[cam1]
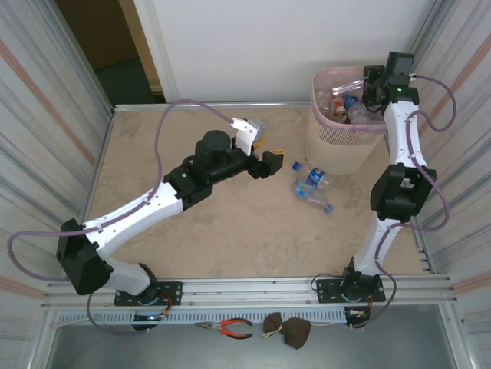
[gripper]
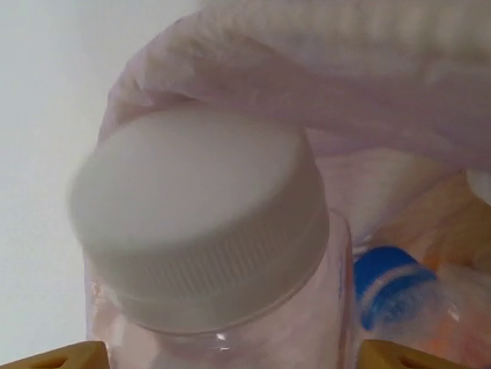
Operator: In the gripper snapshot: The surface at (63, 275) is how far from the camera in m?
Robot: About 0.365 meters.
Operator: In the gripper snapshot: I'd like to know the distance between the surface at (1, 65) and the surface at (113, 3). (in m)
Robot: About 0.081 meters.
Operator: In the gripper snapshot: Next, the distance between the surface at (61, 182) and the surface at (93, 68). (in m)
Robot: About 0.086 meters.
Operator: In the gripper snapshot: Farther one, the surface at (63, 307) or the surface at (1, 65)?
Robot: The surface at (63, 307).
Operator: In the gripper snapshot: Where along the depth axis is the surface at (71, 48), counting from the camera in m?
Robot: About 0.296 meters.
